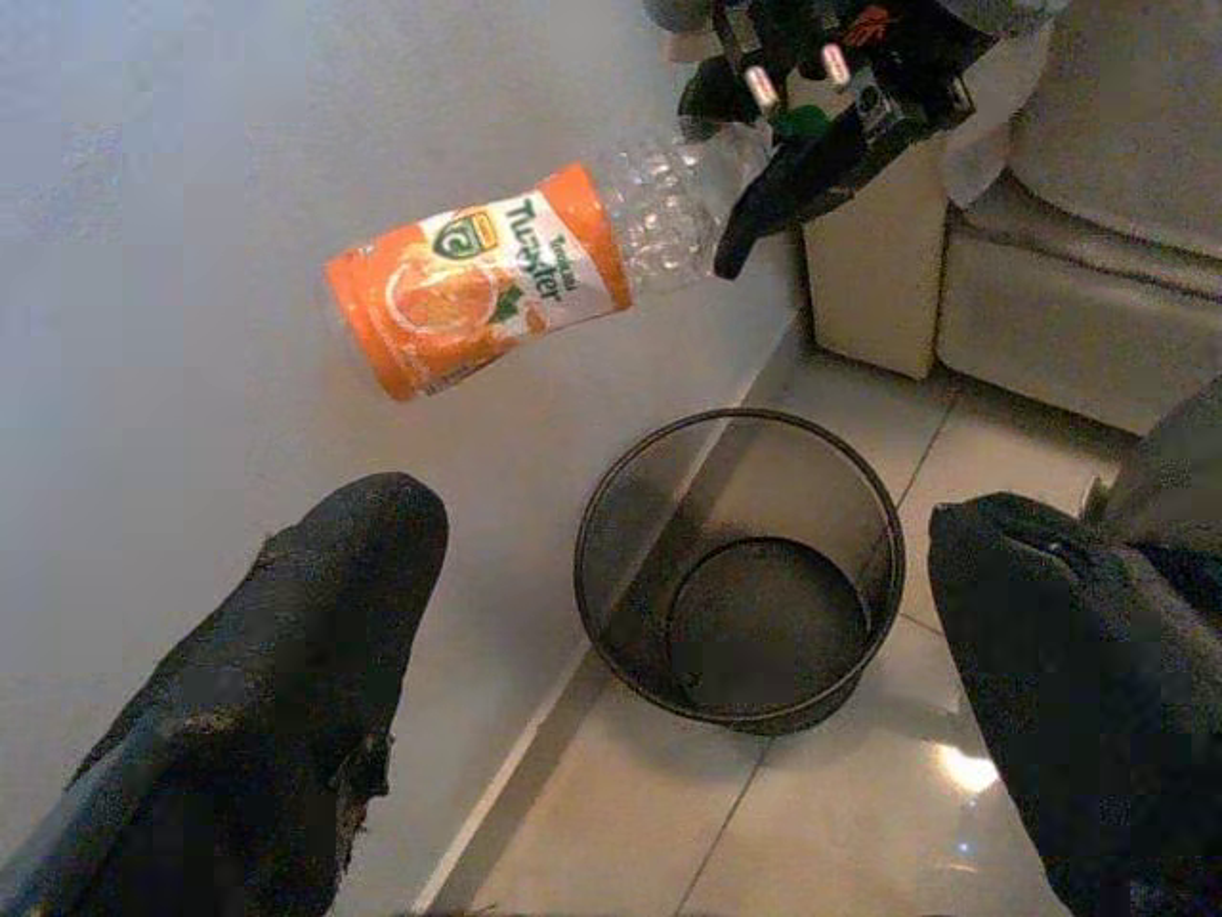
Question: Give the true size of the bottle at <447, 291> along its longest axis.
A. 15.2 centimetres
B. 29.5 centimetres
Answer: A

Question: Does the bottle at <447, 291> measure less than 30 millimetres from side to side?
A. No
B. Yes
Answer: A

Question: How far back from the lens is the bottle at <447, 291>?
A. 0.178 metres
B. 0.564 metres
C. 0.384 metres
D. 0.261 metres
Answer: D

